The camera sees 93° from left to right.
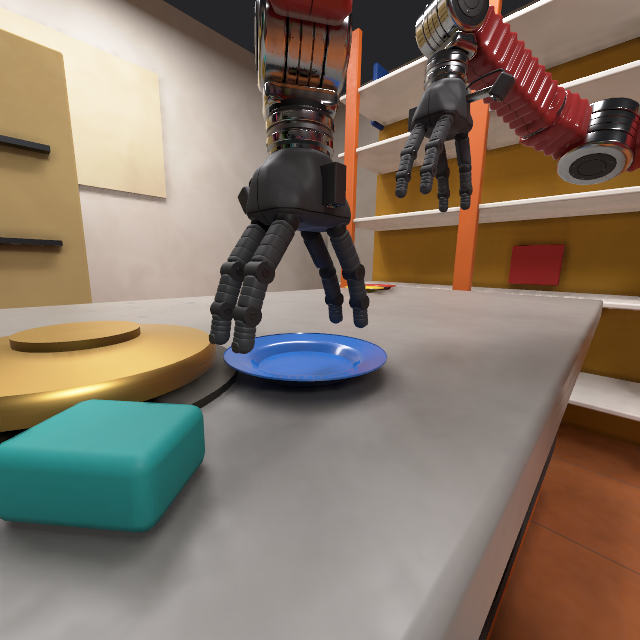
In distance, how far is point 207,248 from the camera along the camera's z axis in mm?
3117

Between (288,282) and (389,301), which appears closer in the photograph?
(389,301)

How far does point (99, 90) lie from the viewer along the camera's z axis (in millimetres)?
2315

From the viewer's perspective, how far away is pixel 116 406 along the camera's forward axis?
0.581ft

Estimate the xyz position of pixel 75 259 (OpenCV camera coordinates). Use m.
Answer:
(-1.013, -0.251, 1.251)

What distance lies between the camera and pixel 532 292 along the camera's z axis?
1.87 meters

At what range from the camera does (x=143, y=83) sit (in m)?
2.51

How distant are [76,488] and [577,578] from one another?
153.9cm

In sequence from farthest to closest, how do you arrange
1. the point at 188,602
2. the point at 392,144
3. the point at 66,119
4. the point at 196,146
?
the point at 196,146
the point at 392,144
the point at 66,119
the point at 188,602

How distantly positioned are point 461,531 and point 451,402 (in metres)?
0.15

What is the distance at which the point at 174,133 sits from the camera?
2752 mm

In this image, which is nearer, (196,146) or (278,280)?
(196,146)

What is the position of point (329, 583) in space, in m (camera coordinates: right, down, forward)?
(0.004, 0.104, 0.119)

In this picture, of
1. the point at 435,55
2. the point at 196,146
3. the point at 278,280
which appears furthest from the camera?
the point at 278,280

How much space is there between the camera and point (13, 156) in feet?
3.57

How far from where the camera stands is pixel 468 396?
295 millimetres

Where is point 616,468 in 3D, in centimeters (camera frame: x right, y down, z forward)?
(155.8, 78.0, 158.7)

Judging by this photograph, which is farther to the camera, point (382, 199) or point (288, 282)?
point (288, 282)

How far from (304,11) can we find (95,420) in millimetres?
297

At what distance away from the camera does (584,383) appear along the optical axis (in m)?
1.74

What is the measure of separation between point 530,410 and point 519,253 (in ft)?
7.22

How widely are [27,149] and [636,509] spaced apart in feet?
9.36

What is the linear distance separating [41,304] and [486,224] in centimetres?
261.5
